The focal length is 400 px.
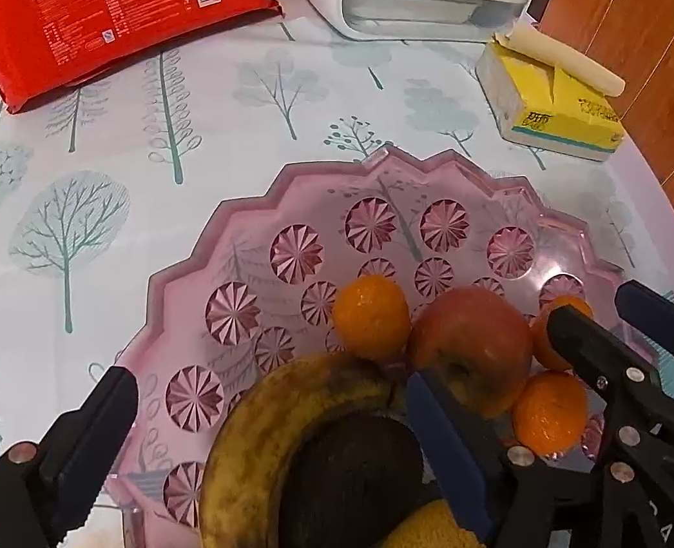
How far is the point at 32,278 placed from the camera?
0.208 m

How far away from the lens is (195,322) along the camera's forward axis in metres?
0.162

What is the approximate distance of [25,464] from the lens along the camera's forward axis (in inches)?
2.24

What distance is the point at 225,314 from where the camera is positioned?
0.174 m

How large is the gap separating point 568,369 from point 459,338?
8.5 centimetres

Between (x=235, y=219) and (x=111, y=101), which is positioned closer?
(x=235, y=219)

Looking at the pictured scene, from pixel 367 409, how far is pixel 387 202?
10.4 cm

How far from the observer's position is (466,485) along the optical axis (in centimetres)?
7.9

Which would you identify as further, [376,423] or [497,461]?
[376,423]

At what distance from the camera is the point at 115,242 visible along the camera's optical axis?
0.229 meters

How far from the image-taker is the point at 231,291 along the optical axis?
176 mm

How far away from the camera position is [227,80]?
307 mm

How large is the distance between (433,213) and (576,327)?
107 millimetres

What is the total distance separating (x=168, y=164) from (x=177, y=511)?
22.8 centimetres

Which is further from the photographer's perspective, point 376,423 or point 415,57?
point 415,57

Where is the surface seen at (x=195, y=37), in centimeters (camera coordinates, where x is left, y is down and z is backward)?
(13.4, -24.2, -33.3)

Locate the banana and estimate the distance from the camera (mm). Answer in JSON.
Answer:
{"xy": [263, 476], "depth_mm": 135}

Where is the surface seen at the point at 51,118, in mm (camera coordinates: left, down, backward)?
(251, -144, -269)
